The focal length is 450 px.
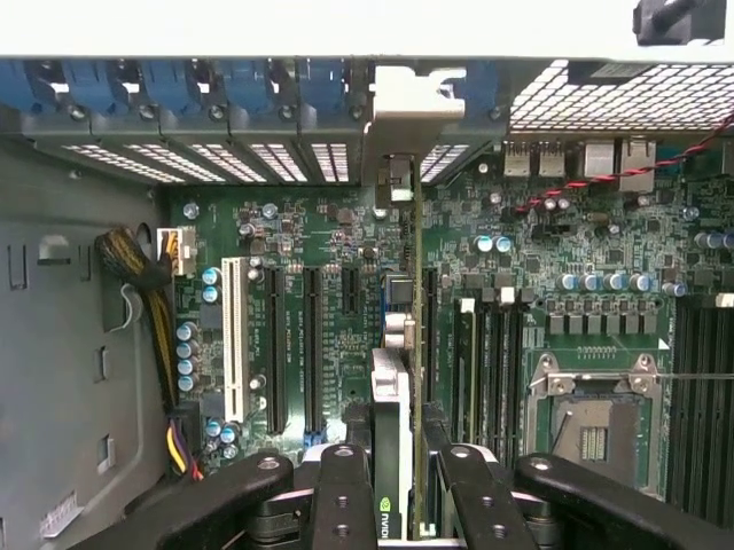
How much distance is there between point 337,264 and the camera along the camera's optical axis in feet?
0.801

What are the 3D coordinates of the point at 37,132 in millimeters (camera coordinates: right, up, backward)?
(-97, 44, -131)

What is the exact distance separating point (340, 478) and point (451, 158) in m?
0.122

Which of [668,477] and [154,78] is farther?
[668,477]

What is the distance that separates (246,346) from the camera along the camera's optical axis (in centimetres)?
24.1

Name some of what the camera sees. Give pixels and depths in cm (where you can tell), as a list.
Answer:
- white latch (415, 97): 11.2 cm
- processor socket (596, 418): 25.0 cm
- case (275, 160): 17.6 cm
- gpu (392, 395)

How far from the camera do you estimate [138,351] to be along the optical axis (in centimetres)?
21.9

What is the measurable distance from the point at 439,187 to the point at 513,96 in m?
0.107

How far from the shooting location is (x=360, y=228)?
0.243 m

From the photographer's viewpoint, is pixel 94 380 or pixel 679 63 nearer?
pixel 679 63

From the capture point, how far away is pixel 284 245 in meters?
0.243

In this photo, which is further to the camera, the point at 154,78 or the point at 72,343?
the point at 72,343

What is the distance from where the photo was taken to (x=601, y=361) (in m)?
0.250

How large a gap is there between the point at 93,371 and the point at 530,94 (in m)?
0.197

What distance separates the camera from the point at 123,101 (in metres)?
0.125

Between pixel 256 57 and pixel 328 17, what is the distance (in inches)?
0.66

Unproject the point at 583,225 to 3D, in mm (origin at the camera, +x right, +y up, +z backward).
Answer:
(119, 30, -245)

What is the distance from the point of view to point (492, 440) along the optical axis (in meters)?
0.248
